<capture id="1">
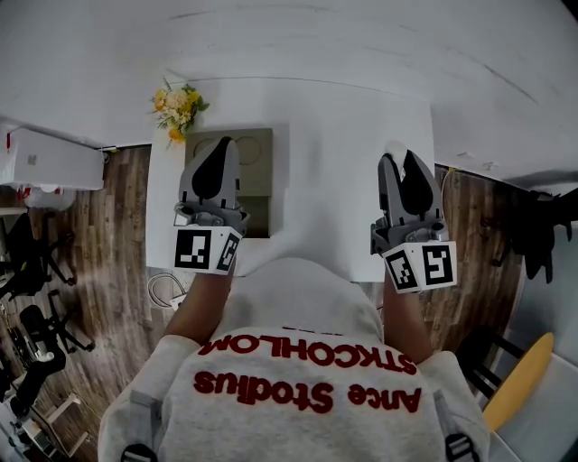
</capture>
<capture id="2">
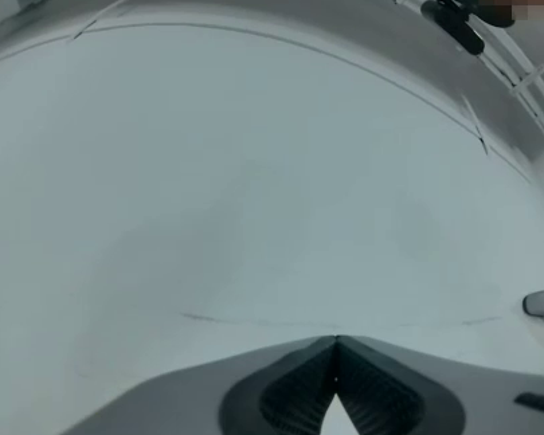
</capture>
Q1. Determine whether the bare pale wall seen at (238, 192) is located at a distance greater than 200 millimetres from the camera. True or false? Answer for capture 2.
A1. True.

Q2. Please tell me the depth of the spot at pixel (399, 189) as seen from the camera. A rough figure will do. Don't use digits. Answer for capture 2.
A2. Five hundred sixteen millimetres.

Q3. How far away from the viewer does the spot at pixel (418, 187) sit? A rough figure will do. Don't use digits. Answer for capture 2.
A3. Five hundred thirty-three millimetres.

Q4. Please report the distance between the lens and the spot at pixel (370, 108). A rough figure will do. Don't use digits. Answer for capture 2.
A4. Six hundred fifty-one millimetres.

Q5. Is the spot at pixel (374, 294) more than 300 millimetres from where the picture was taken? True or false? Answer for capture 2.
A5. True.

